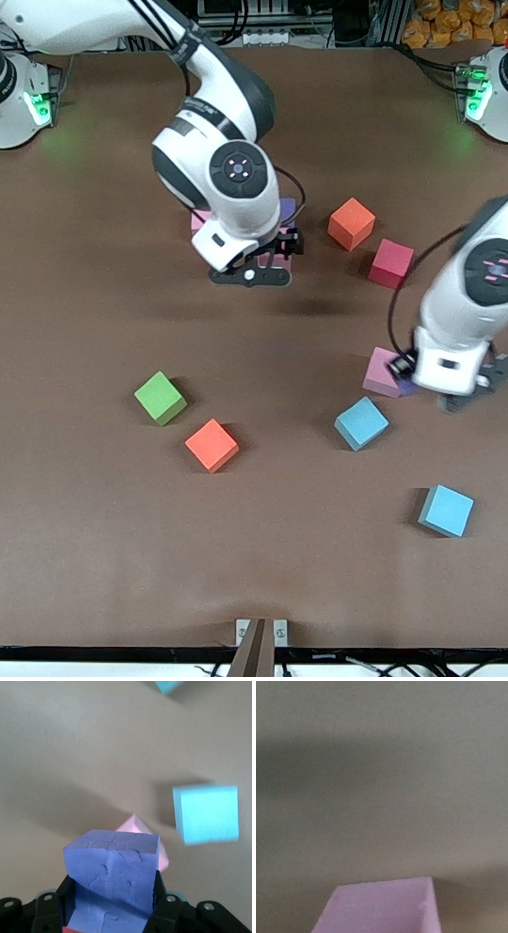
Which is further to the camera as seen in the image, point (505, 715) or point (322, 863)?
point (322, 863)

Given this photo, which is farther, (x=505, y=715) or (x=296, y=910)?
(x=296, y=910)

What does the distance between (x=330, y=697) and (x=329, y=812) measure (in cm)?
6.6

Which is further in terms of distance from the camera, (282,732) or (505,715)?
(282,732)

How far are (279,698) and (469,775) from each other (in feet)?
0.368

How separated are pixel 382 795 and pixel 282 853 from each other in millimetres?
74

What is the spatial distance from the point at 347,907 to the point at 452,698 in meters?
0.129

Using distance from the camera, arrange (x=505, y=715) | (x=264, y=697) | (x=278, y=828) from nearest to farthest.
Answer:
(x=505, y=715)
(x=264, y=697)
(x=278, y=828)

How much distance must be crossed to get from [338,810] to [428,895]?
7.3 cm

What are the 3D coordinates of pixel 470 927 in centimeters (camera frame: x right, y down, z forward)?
(5.6, 7.7, 25.7)

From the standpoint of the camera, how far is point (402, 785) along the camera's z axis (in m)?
0.237

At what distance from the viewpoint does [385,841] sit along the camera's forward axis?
0.249 meters

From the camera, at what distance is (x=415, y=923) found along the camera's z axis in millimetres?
206

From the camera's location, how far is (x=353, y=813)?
247 millimetres

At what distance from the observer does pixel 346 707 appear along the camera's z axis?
23.0 centimetres

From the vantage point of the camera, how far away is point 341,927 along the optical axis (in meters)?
0.216

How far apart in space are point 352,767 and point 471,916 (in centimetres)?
11.8

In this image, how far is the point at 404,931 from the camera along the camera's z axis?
201mm

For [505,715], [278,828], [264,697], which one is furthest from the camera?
[278,828]

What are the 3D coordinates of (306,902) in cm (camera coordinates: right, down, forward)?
(-4.7, 6.1, 27.2)

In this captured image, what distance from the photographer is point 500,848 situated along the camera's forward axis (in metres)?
0.237

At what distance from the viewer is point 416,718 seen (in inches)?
8.84

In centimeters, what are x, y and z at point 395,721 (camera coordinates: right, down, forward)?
(0.8, -4.6, 22.7)
